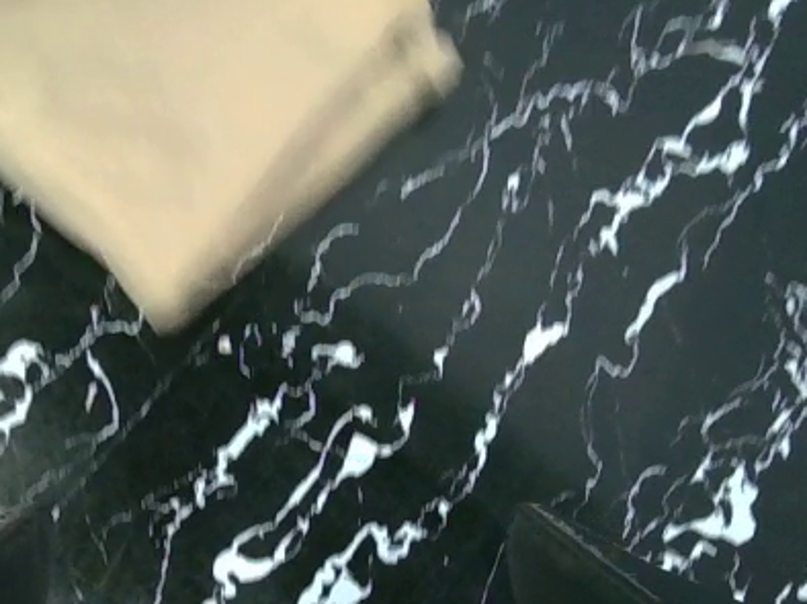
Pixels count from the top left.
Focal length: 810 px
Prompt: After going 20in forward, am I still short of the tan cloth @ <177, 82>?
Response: nope

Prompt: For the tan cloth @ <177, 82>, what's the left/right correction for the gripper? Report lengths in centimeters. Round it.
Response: 5cm left

